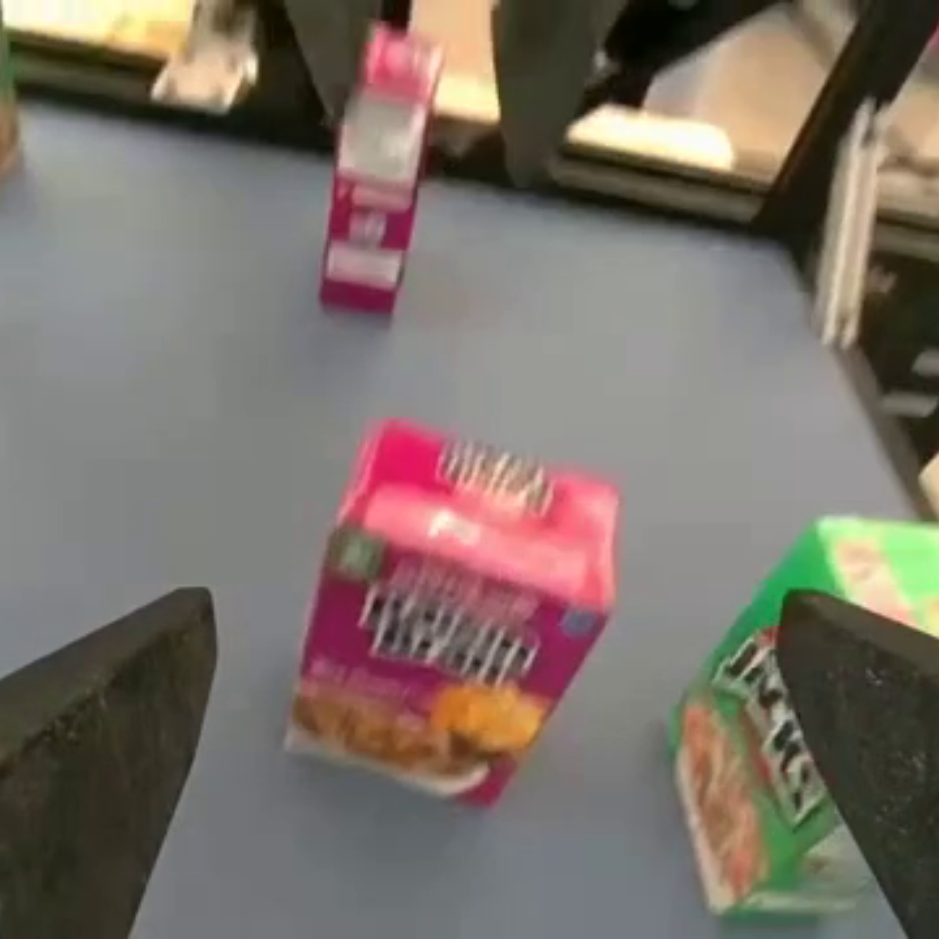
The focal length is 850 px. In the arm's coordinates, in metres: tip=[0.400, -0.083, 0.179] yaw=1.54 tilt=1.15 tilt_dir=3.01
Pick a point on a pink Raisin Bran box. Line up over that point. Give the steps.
Pink Raisin Bran box: pixel (465, 582)
Going straight down, the gripper lands: below the image
Gap right in the image ≈ 0.016 m
Gap up in the image ≈ 0.067 m
Image right, in the arm's axes = (cos(yaw), sin(yaw)) = (cos(1.54), sin(1.54)) = (0.031, 1.000)
Image up, in the arm's axes = (-sin(yaw), cos(yaw)) = (-1.000, 0.031)
Move = gap right * image right + gap up * image up = 0.016 * (0.031, 1.000) + 0.067 * (-1.000, 0.031) = (-0.067, 0.018) m
Goal = tip + move = (0.400, -0.083) + (-0.067, 0.018) = (0.333, -0.065) m
Length of the move = sqrt((-0.067)^2 + 0.018^2) = 0.069 m
Lined up before moving (within 0.02 m)? 0.069 >= 0.02, so no
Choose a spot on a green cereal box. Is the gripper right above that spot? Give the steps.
Green cereal box: pixel (778, 862)
Going straight down, the gripper lands: below the image
Gap right in the image ≈ 0.123 m
Gap up in the image ≈ 0.030 m
Image right, in the arm's axes = (cos(yaw), sin(yaw)) = (cos(1.54), sin(1.54)) = (0.031, 1.000)
Image up, in the arm's axes = (-sin(yaw), cos(yaw)) = (-1.000, 0.031)
Move = gap right * image right + gap up * image up = 0.123 * (0.031, 1.000) + 0.030 * (-1.000, 0.031) = (-0.026, 0.124) m
Goal = tip + move = (0.400, -0.083) + (-0.026, 0.124) = (0.374, 0.041) m
Length of the move = sqrt((-0.026)^2 + 0.124^2) = 0.127 m
Lined up (within 0.02 m)? 0.127 >= 0.02, so no
